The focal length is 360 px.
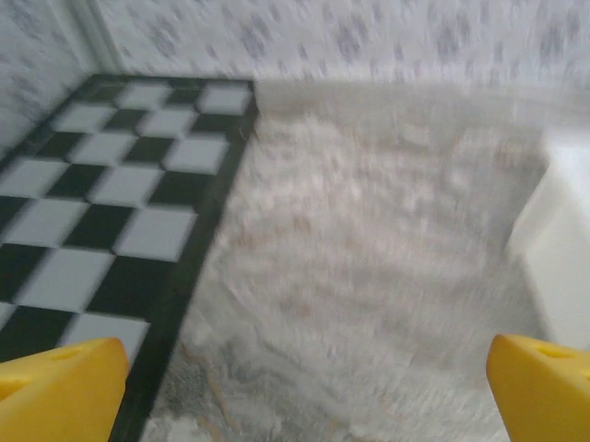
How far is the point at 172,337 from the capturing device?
0.714ft

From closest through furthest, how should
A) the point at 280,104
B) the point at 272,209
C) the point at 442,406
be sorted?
1. the point at 442,406
2. the point at 272,209
3. the point at 280,104

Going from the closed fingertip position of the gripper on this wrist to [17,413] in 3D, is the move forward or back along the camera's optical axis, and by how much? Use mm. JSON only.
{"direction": "back", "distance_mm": 32}

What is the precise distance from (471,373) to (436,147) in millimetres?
207

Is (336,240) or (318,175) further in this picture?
(318,175)

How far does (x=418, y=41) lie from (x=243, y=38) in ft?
0.685

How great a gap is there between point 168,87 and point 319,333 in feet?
0.900

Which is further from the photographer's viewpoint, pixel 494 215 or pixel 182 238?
pixel 494 215

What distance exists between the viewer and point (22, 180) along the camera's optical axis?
0.884 ft

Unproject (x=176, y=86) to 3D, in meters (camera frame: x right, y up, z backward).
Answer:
(-0.120, 0.133, -0.352)

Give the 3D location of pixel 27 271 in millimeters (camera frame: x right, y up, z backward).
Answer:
(-164, -30, -216)

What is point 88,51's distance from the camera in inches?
16.86

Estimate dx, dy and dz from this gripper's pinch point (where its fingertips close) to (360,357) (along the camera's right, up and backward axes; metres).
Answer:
(0.035, -0.046, -0.121)

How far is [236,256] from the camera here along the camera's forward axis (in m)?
0.266

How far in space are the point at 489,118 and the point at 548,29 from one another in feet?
0.456

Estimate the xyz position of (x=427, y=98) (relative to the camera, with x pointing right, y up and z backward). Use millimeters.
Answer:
(141, 136, -396)

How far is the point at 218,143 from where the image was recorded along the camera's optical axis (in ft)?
0.951

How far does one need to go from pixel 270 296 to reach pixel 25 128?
1.034ft

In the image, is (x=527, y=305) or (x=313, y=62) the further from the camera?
(x=313, y=62)

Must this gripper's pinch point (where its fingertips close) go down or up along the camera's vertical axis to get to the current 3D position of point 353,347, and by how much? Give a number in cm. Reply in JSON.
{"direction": "down", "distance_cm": 4.1}

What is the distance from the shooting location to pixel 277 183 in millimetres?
316

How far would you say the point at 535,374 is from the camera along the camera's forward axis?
2.96 inches

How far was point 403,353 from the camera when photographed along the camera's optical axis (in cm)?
21.4

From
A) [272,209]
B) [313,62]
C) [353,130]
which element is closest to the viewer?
[272,209]

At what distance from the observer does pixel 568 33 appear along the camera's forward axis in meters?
0.398

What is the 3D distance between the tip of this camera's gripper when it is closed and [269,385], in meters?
0.128

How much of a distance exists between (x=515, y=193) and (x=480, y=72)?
21.7cm
